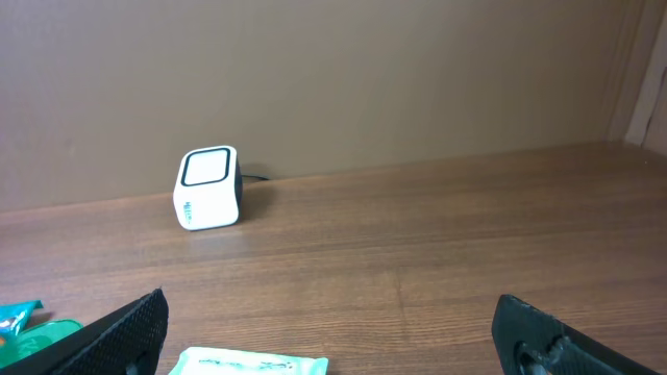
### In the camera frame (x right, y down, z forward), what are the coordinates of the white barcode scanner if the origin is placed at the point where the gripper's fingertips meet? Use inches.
[-6.9, -1.6, 15.7]

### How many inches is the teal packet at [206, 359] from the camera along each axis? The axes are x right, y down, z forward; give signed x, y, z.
[-3.9, 5.5, 10.5]

